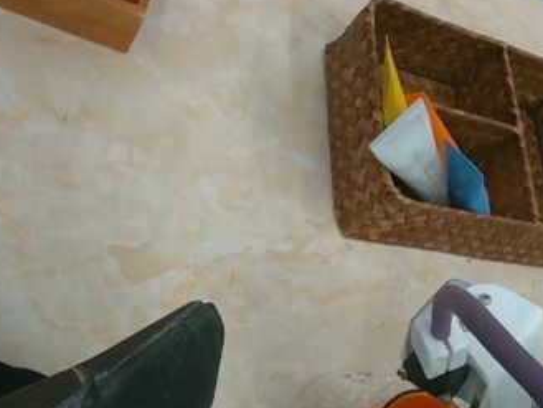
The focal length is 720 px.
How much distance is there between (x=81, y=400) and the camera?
0.318 feet

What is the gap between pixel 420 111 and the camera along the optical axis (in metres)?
0.493

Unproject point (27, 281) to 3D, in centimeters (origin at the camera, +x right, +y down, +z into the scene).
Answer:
(-14.2, 4.7, 46.4)

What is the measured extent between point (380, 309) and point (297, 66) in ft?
0.730

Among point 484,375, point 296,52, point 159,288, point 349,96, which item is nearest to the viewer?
point 484,375

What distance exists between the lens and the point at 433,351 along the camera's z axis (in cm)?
26.7

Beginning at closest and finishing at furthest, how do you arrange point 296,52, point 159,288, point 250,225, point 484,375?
point 484,375, point 159,288, point 250,225, point 296,52

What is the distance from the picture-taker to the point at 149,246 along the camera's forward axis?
50.5cm

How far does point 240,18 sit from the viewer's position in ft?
2.042

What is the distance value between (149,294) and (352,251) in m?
0.167

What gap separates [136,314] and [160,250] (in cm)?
4.8

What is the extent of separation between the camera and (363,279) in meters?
0.568

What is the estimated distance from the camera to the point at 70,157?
1.667 feet

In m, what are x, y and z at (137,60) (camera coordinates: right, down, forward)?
(-0.095, -0.106, 0.562)

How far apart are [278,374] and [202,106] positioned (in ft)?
0.693

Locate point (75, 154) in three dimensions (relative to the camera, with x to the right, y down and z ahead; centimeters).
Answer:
(-12.6, -3.2, 51.1)

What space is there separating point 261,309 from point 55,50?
0.229 meters

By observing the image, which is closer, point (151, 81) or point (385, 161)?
point (385, 161)

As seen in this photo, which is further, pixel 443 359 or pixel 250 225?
pixel 250 225

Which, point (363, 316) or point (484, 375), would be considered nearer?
point (484, 375)

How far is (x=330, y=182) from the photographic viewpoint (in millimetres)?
594

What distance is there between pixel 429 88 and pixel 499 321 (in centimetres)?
46.3

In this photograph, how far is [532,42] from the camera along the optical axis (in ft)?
2.666
